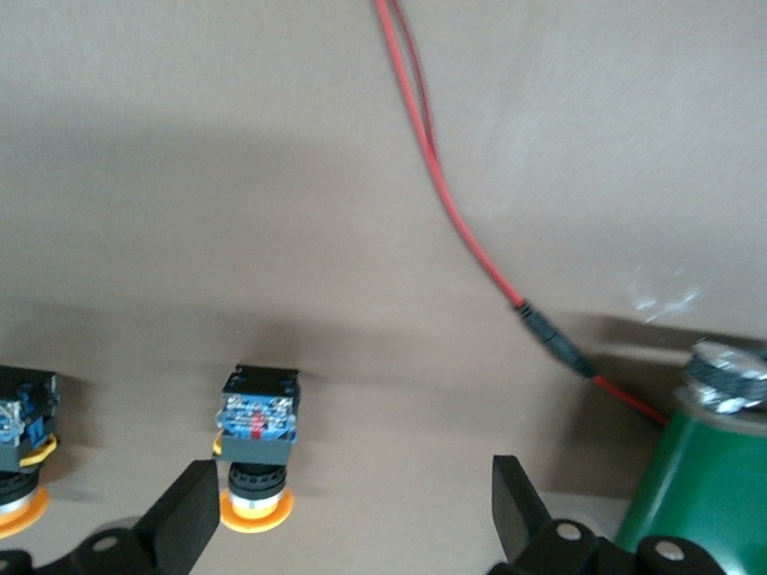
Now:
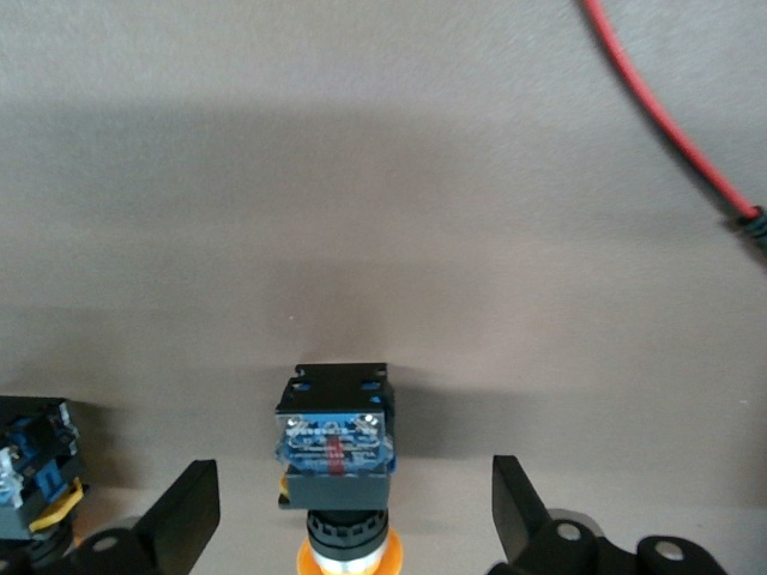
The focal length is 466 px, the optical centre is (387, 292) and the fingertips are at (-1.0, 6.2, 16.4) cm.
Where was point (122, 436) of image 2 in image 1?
[94, 405]
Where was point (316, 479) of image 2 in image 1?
[242, 440]
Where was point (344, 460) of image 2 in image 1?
[262, 428]
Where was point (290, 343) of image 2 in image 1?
[232, 350]
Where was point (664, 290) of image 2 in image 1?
[474, 343]
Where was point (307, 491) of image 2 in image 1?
[234, 448]
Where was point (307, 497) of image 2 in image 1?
[233, 452]
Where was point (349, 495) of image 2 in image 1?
[262, 453]
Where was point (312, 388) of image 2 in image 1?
[246, 380]
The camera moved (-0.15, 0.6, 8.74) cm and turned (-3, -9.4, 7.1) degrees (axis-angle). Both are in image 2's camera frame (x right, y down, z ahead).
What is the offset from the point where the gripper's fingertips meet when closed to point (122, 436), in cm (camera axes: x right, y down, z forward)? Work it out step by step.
Match in image 1: (94, 405)
Lens distortion: small
Without the rotation = (94, 405) rotated by (3, 9.4, -7.1) degrees = (207, 399)
Parallax in x = 207 − 122 = 85 px
Pixels from centre = 207 − 387 = -180 px
Depth = (focal length × move right − pixels from centre × move ahead) / parallax = (466 × (-0.15) − (-180) × 8.74) / 85 = (-69.9 − (-1573.2)) / 85 = 1503.3 / 85 = 17.7 cm
Right of the camera = (x − centre x) × depth / focal length = (122 − 387) × 17.7 / 466 = -10.1 cm
Down from the camera = (y − centre y) × depth / focal length = (436 − 292) × 17.7 / 466 = 5.5 cm
Offset = (right, down, depth) − fingertips = (-10.1, 5.5, 17.7) − (-1.0, 6.2, 16.4) = (-9.1, -0.7, 1.3) cm
Would closing now pinch that exact spot? no
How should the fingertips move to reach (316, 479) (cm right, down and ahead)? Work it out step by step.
Match in image 1: (242, 440)
Lens distortion: small
Without the rotation = (242, 440) rotated by (3, 9.4, -7.1) degrees = (341, 420)
Parallax in y = 420 − 479 = -59 px
Pixels from centre = 420 − 292 = 128 px
Depth = (focal length × move down − pixels from centre × move ahead) / parallax = (466 × 0.6 − 128 × 8.74) / (-59) = (279.6 − 1118.72) / (-59) = -839.12 / (-59) = 14.2 cm
Right of the camera = (x − centre x) × depth / focal length = (316 − 387) × 14.2 / 466 = -2.2 cm
Down from the camera = (y − centre y) × depth / focal length = (479 − 292) × 14.2 / 466 = 5.7 cm
Offset = (right, down, depth) − fingertips = (-2.2, 5.7, 14.2) − (-1.0, 6.2, 16.4) = (-1.2, -0.5, -2.2) cm
Would closing now pinch that exact spot? yes
